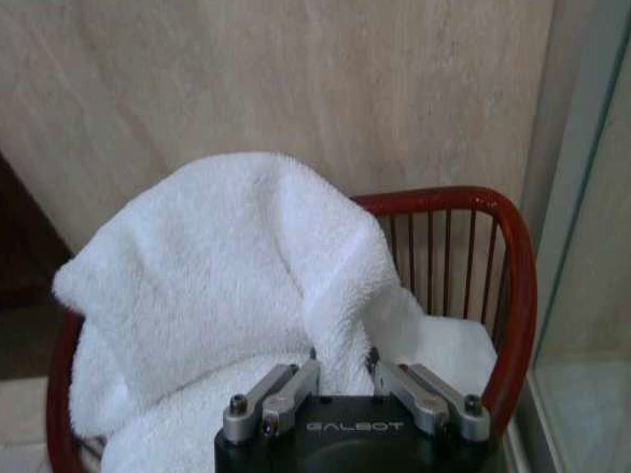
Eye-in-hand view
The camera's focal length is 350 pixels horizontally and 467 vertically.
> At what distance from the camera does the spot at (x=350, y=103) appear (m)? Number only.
0.319
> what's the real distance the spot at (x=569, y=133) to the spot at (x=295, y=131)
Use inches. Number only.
9.1
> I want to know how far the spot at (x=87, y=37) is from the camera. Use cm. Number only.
30.8
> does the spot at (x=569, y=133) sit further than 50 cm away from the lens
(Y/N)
N
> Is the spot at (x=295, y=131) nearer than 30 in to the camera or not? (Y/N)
Y
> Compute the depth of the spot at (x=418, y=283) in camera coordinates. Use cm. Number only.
39.4
